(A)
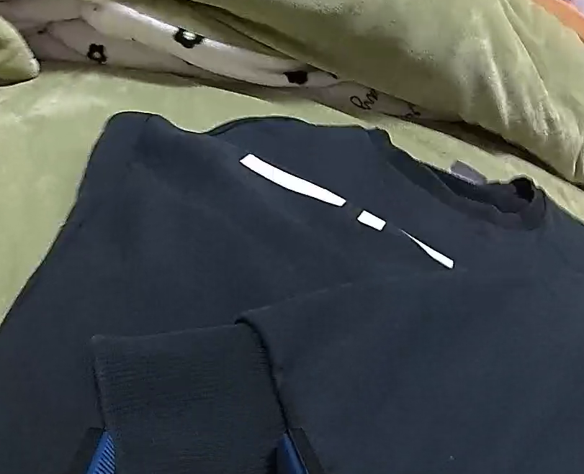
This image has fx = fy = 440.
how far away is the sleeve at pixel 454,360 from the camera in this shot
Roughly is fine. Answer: Around 16 cm.
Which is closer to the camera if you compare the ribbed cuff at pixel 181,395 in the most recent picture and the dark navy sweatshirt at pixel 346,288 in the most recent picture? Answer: The ribbed cuff.
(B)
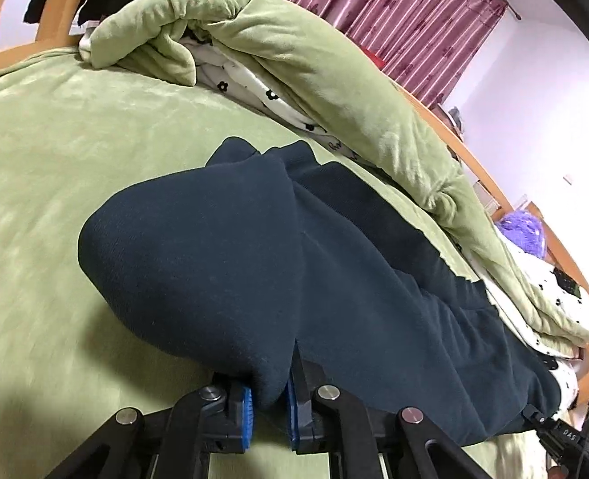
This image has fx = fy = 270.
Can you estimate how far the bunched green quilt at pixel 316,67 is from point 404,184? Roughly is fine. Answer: Around 33 cm.
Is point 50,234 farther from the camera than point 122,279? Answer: Yes.
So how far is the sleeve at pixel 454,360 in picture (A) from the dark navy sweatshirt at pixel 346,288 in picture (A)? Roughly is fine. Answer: Around 5 cm.
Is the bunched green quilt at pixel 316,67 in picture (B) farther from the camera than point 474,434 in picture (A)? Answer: Yes.
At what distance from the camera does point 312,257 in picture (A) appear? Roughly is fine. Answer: Around 19 cm.
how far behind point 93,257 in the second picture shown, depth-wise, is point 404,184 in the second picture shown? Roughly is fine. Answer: Around 53 cm.
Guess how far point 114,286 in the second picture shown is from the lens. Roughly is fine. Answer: Around 8 cm.
